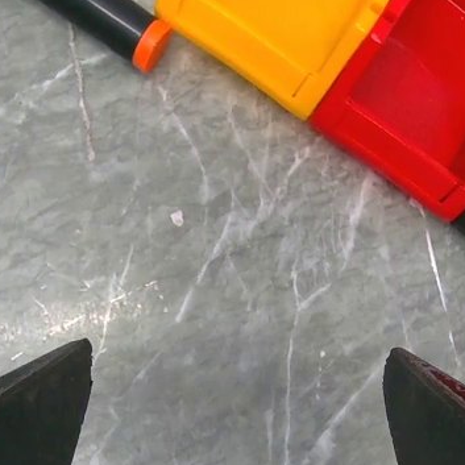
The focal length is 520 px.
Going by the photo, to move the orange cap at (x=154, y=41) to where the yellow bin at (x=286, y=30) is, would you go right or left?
right
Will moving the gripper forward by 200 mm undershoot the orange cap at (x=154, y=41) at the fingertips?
yes
